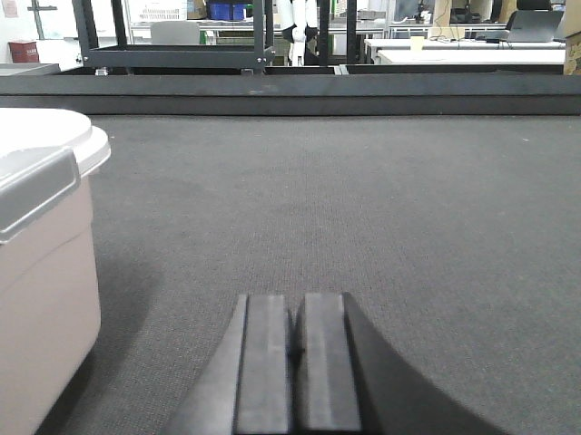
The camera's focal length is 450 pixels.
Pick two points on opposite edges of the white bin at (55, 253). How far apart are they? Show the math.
True span: about 18.0 cm
Edge pixels: (55, 110), (55, 401)
Span in pixels = 401 - 110 = 291 px
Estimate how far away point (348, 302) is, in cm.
11.1
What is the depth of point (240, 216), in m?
0.516
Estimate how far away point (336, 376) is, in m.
0.083
